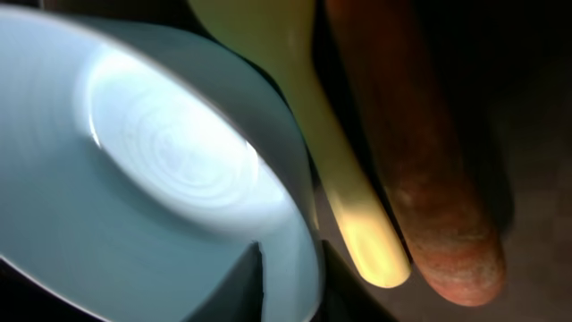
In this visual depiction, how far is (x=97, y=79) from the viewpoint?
0.104 metres

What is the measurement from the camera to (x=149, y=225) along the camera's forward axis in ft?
0.438

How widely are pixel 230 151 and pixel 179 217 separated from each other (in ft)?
0.158

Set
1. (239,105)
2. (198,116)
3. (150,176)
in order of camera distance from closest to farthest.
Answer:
(239,105) → (198,116) → (150,176)

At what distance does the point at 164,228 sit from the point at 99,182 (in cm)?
3.4

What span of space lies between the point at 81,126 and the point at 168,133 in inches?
1.43

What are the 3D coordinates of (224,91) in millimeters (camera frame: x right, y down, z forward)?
(-15, -17, 73)

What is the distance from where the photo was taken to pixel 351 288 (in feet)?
0.208

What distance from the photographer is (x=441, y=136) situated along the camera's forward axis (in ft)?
0.249

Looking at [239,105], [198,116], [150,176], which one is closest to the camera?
[239,105]

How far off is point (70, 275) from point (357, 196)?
11.6 cm

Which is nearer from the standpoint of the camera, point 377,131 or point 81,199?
point 377,131

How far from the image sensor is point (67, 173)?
117 millimetres

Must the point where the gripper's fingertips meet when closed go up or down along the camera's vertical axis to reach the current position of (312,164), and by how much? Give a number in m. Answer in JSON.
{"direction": "up", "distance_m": 0.033}

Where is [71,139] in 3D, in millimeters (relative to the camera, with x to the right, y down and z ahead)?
(-84, -8, 115)

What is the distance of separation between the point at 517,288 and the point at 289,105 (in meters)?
0.127

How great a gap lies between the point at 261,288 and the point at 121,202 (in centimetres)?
8.0

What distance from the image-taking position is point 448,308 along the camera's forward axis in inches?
5.57

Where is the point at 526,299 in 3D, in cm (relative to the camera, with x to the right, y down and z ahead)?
(10.7, 6.1, 12.6)

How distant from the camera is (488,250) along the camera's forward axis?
0.088 metres

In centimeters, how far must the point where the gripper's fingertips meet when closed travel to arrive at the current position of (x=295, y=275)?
0.7

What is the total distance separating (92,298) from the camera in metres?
0.115

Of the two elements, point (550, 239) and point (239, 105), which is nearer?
point (239, 105)

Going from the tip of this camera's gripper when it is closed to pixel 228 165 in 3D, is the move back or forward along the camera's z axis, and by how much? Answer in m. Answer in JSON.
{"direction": "forward", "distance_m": 0.020}

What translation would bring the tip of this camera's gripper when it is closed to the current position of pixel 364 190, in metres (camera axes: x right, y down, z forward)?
(0.030, -0.023, 0.012)

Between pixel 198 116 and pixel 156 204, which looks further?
pixel 156 204

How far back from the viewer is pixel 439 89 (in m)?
0.075
